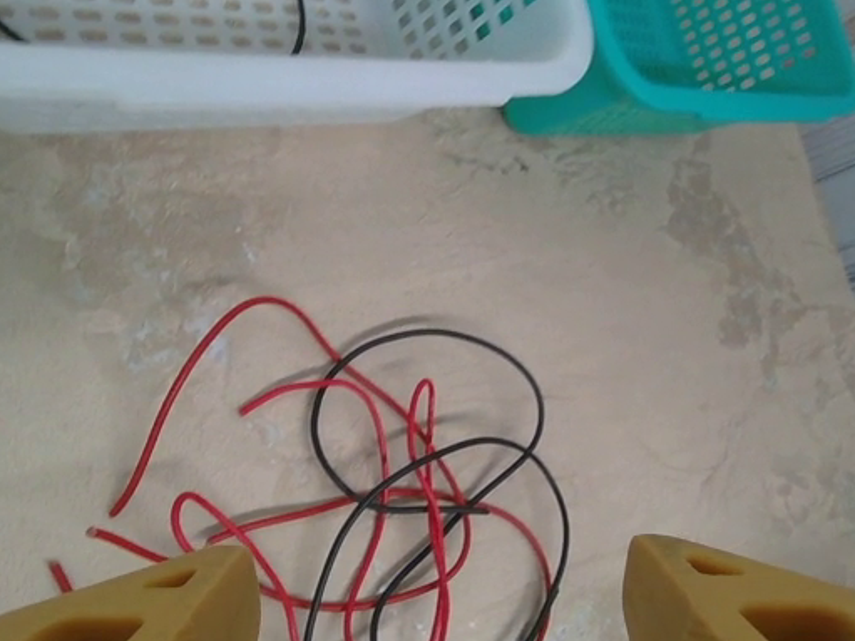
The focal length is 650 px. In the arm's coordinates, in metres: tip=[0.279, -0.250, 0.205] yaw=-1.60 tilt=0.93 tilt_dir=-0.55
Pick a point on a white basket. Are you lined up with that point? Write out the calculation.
White basket: pixel (156, 29)
Where the gripper would land if it went straight down: (160, 550)
Error right in the picture ≈ -0.032 m
Error up in the picture ≈ 0.214 m
Picture right, in the arm's axes = (cos(yaw), sin(yaw)) = (cos(-1.60), sin(-1.60)) = (-0.029, -1.000)
Picture up, in the arm's axes = (-sin(yaw), cos(yaw)) = (1.000, -0.029)
Move = error right * picture right + error up * picture up = -0.032 * (-0.029, -1.000) + 0.214 * (1.000, -0.029) = (0.215, 0.026) m
New position = tip + move = (0.279, -0.250) + (0.215, 0.026) = (0.494, -0.224) m
Distance to move = sqrt(0.215^2 + 0.026^2) = 0.217 m
Lined up (within 0.02 m)? 0.217 >= 0.02, so no
